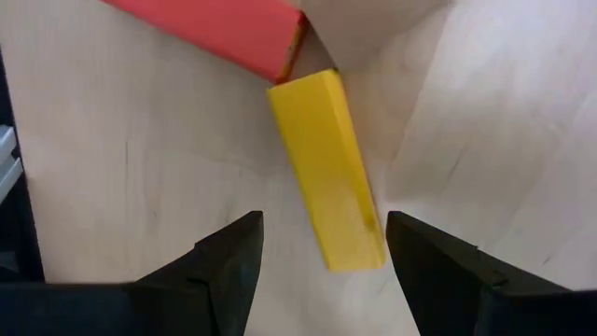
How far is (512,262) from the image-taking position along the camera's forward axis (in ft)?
0.367

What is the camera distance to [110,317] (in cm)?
3.5

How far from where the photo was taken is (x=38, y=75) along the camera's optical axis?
0.134m

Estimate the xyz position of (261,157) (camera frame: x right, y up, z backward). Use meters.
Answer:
(-0.016, 0.005, -0.121)

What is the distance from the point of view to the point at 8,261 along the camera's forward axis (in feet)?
0.584

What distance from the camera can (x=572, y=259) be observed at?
0.106 meters

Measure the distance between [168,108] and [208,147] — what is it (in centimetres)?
2.3

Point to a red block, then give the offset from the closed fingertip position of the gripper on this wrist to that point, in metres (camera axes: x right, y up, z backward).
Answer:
(215,29), offset (-0.038, 0.064, 0.012)

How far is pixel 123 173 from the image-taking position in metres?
0.142

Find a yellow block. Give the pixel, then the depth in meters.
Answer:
(326,168), 0.102 meters

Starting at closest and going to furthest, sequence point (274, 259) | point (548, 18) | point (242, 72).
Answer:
1. point (548, 18)
2. point (242, 72)
3. point (274, 259)

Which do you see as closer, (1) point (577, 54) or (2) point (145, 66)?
(1) point (577, 54)

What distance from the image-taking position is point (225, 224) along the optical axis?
138 mm

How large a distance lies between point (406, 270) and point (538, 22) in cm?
8.1

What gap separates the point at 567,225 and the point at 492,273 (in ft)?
0.216

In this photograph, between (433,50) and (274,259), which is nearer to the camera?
(433,50)

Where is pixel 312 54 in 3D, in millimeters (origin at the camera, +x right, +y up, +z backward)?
(4, 40, -104)

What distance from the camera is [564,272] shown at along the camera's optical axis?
108mm

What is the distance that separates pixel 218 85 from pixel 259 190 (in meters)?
0.045
